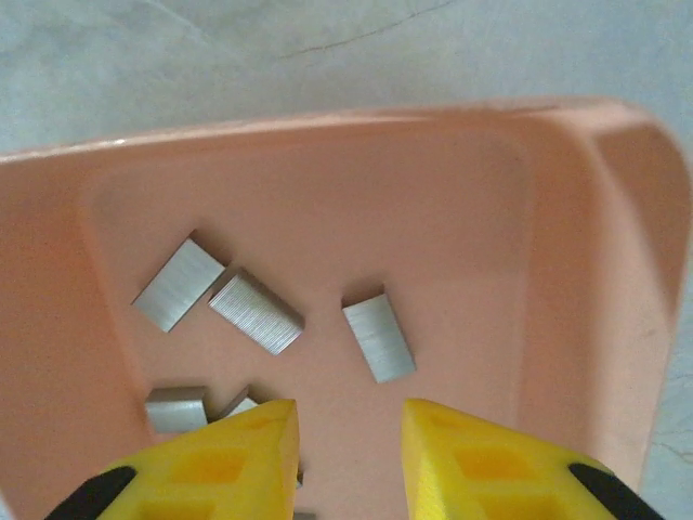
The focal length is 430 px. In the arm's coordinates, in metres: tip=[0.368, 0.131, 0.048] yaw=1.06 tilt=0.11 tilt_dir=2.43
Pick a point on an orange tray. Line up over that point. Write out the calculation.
Orange tray: pixel (579, 272)
Where the gripper would land: (344, 345)
Gap right in the picture: about 0.050 m
Gap up in the picture: about 0.031 m
Picture right, in the arm's axes = (cos(yaw), sin(yaw)) = (cos(1.06), sin(1.06)) = (0.489, 0.872)
Picture up, in the arm's axes = (-sin(yaw), cos(yaw)) = (-0.872, 0.489)
Move = gap right * picture right + gap up * picture up = 0.050 * (0.489, 0.872) + 0.031 * (-0.872, 0.489) = (-0.003, 0.059) m
Goal = tip + move = (0.368, 0.131) + (-0.003, 0.059) = (0.365, 0.190) m
Length of the move = sqrt((-0.003)^2 + 0.059^2) = 0.059 m
Lined up already (within 0.02 m)? 0.059 >= 0.02, so no
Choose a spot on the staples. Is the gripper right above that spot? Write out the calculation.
Staples: pixel (258, 312)
Where the gripper would land: (344, 345)
Gap right in the picture: about -0.023 m
Gap up in the picture: about 0.014 m
Picture right, in the arm's axes = (cos(yaw), sin(yaw)) = (cos(1.06), sin(1.06)) = (0.489, 0.872)
Picture up, in the arm's axes = (-sin(yaw), cos(yaw)) = (-0.872, 0.489)
Move = gap right * picture right + gap up * picture up = -0.023 * (0.489, 0.872) + 0.014 * (-0.872, 0.489) = (-0.023, -0.013) m
Goal = tip + move = (0.368, 0.131) + (-0.023, -0.013) = (0.345, 0.118) m
Length of the move = sqrt((-0.023)^2 + (-0.013)^2) = 0.026 m
Lined up (within 0.02 m)? 0.026 >= 0.02, so no
